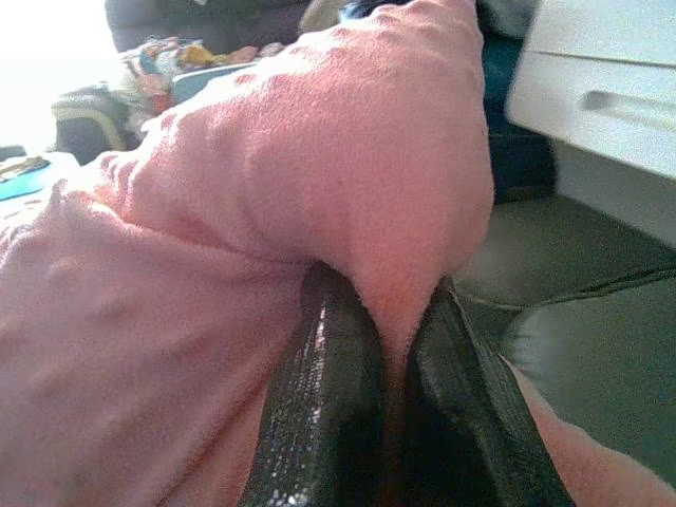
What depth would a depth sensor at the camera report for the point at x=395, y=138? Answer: That's 7.9 centimeters.
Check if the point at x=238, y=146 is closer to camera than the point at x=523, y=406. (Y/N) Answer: N
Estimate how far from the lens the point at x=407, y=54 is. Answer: It's 10.7 centimeters away.
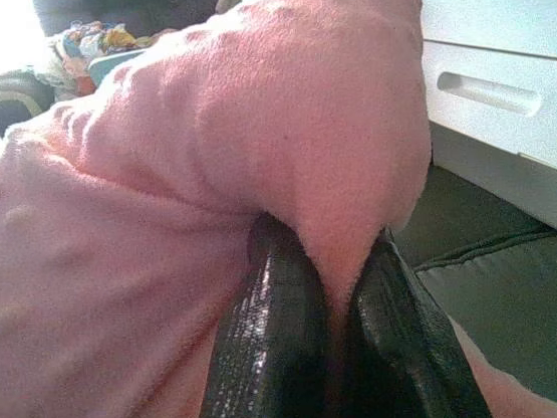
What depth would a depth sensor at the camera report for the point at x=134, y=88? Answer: That's 10.6 centimeters.
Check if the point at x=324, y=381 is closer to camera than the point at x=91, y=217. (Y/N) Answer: Y
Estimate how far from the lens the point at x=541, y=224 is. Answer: It's 49.4 centimeters away.
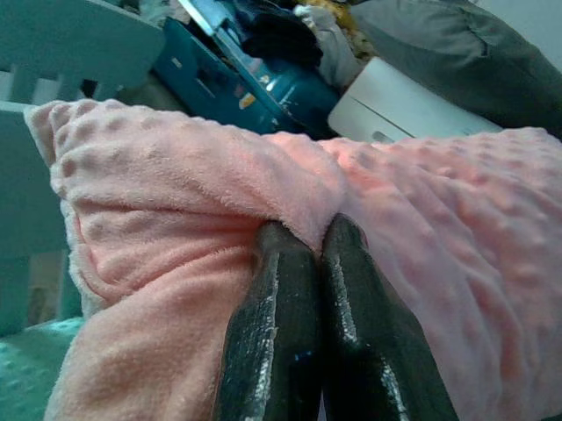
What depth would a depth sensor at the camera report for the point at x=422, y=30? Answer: That's 67.4 centimeters.
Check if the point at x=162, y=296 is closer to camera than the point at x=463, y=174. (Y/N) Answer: Y
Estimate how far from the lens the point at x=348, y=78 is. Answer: It's 100.9 centimeters away.
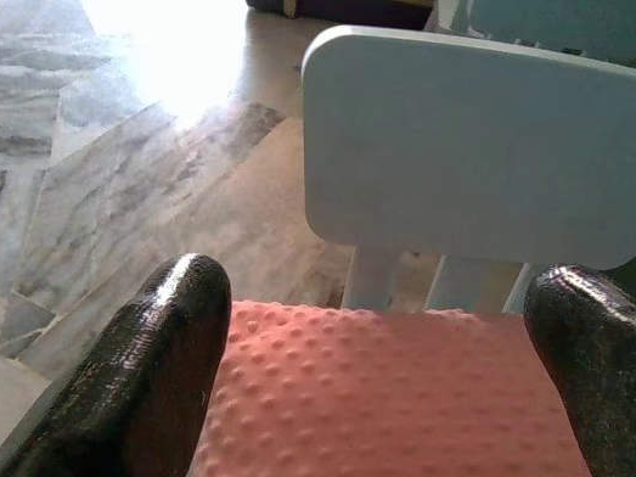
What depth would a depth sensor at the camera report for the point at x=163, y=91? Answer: That's 137.1 centimeters.
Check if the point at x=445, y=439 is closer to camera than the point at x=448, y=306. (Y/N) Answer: Y
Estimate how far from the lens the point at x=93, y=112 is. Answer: It's 127.9 centimeters away.
